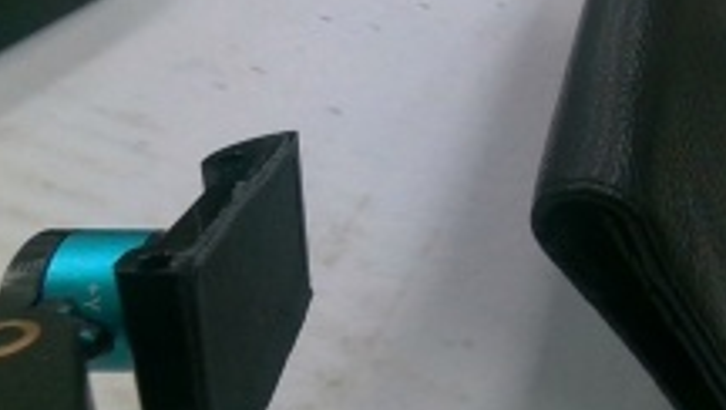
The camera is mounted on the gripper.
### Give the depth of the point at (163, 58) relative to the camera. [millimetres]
About 254 mm.

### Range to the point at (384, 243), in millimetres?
About 203 mm.

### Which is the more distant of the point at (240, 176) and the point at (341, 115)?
The point at (341, 115).

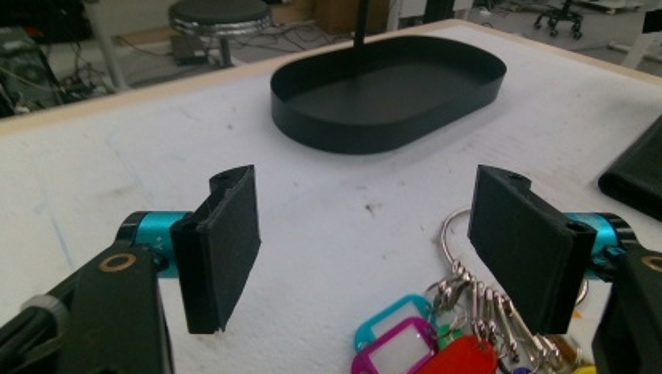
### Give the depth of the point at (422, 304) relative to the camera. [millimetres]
About 180 mm.

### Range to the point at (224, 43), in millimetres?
About 1168 mm.

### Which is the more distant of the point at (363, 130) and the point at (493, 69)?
The point at (493, 69).

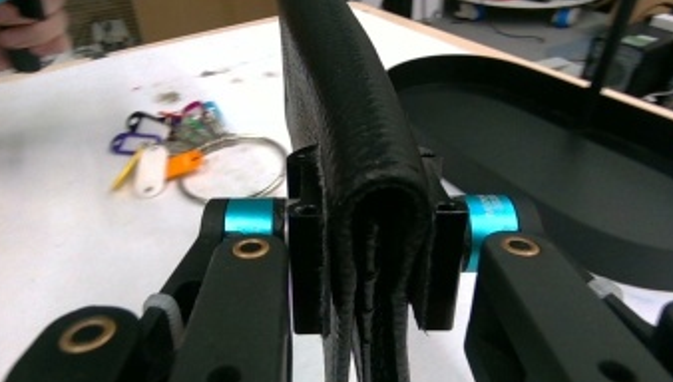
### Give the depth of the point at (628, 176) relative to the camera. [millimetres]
About 318 mm.

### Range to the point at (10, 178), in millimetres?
About 337 mm.

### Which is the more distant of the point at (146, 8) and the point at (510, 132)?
The point at (146, 8).

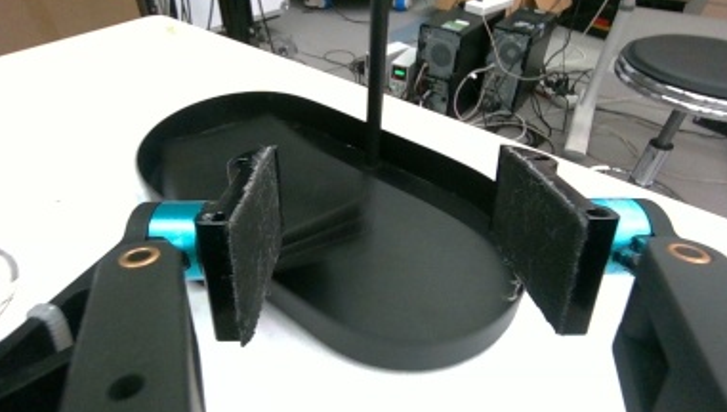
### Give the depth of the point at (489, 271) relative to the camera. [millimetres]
About 261 mm.

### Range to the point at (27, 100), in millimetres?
About 408 mm.

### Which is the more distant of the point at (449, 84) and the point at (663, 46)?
The point at (449, 84).

